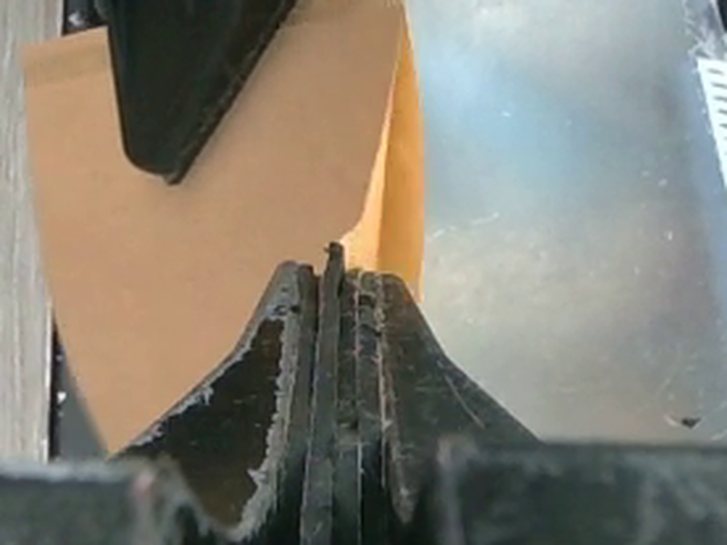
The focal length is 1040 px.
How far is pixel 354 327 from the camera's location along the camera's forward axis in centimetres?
11.7

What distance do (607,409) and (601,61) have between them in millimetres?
241

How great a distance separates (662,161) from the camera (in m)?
0.697

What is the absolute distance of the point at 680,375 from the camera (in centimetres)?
64.5

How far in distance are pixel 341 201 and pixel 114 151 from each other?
0.196ft

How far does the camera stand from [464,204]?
59.4cm

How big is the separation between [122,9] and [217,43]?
1.08 inches

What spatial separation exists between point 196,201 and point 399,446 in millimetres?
108

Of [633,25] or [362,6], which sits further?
[633,25]

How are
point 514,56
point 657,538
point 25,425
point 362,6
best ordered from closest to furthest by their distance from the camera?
1. point 657,538
2. point 362,6
3. point 25,425
4. point 514,56

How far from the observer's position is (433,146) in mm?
594

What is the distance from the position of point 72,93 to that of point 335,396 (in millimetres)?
128

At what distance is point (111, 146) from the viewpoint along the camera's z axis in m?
0.197

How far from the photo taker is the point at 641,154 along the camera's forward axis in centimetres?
68.9

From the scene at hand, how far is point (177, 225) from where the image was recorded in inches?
7.32

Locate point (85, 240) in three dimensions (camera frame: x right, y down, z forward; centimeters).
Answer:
(-5.5, -0.7, 20.6)

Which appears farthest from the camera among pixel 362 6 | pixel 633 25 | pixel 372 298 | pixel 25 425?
pixel 633 25

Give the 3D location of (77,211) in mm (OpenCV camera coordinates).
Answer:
(-57, -12, 207)

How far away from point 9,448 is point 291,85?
1.037ft

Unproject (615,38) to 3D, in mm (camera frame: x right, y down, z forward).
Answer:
(176, -164, 711)

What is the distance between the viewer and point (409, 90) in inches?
6.10

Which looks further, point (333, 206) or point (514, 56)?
point (514, 56)

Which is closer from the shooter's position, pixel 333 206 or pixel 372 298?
pixel 372 298
